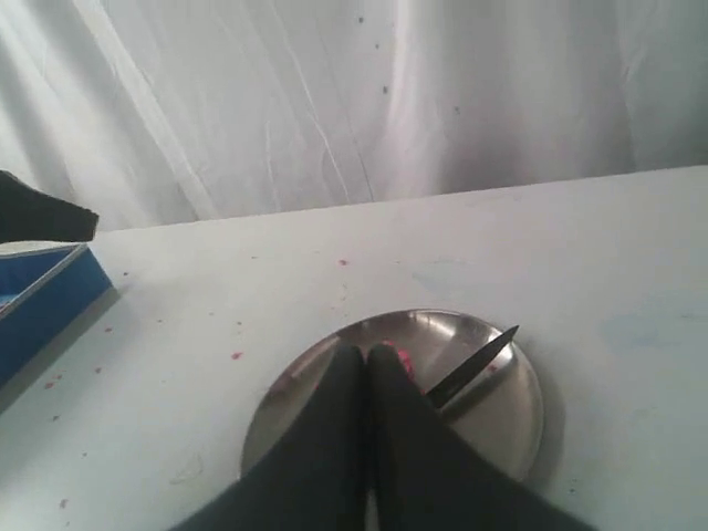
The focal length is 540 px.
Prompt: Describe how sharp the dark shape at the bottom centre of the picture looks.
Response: Blurry and out of focus.

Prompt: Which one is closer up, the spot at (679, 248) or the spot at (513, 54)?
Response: The spot at (679, 248)

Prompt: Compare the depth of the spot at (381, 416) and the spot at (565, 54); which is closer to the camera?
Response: The spot at (381, 416)

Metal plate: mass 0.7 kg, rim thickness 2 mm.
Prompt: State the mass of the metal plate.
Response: The metal plate has a mass of 0.7 kg.

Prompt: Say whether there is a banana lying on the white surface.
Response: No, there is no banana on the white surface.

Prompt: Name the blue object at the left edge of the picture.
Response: A blue tray or box.

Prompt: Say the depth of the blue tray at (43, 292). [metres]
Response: About 0.769 metres

